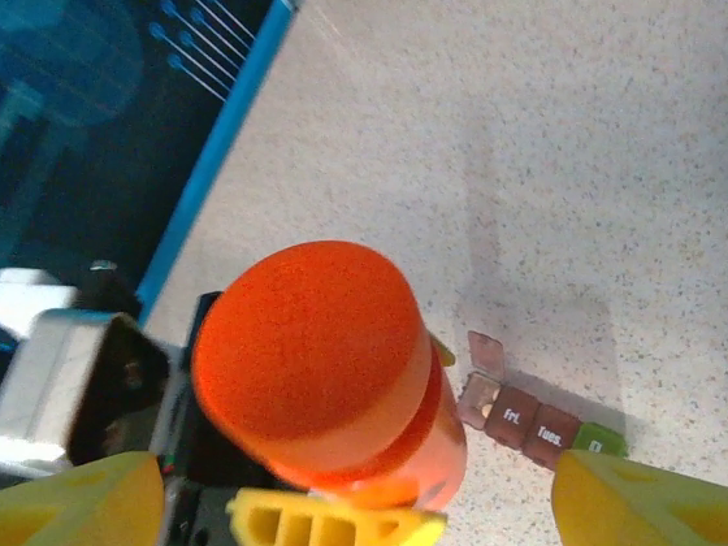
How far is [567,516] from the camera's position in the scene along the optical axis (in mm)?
88

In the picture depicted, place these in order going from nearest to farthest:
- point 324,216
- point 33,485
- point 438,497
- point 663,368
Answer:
point 33,485 → point 438,497 → point 663,368 → point 324,216

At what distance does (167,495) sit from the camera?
165 mm

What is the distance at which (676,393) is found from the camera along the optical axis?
32.7 cm

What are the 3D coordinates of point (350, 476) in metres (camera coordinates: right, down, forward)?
(-0.003, 0.047, 0.116)

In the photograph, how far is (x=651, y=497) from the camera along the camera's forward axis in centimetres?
7.2

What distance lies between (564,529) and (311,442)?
48 millimetres

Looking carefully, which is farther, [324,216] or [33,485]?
[324,216]

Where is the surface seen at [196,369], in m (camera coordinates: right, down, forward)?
(-0.036, 0.021, 0.108)

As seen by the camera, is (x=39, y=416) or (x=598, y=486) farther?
(x=39, y=416)

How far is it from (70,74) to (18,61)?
56 mm

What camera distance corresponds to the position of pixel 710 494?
7.2cm

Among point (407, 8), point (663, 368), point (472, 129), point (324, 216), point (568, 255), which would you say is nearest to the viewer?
point (663, 368)

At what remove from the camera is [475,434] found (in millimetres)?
388

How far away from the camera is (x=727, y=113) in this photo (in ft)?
1.219

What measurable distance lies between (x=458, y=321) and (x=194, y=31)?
0.582 meters

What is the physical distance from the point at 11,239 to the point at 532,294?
60.2 centimetres

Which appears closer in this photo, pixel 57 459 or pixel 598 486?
pixel 598 486

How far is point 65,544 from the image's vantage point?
0.061 metres

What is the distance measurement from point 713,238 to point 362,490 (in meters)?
0.332

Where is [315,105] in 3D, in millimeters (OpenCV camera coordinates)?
(-61, -209, 642)

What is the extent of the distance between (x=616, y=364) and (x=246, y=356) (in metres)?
0.321

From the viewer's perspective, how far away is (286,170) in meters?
0.629
